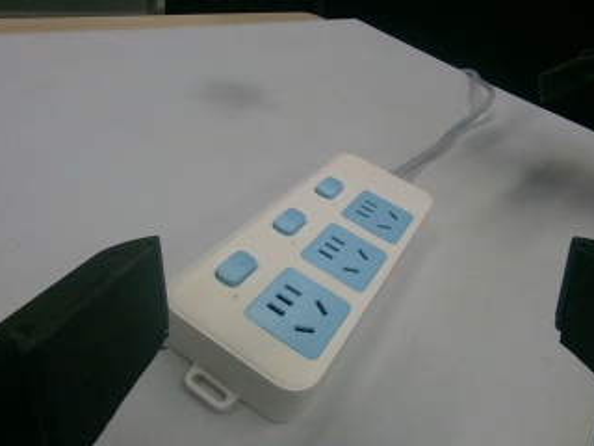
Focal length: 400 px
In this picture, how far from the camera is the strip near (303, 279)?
0.180 m.
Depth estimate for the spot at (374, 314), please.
0.211 m.
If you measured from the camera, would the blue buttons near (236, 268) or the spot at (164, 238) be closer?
The blue buttons near (236, 268).
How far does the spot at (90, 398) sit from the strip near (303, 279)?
0.120 m.
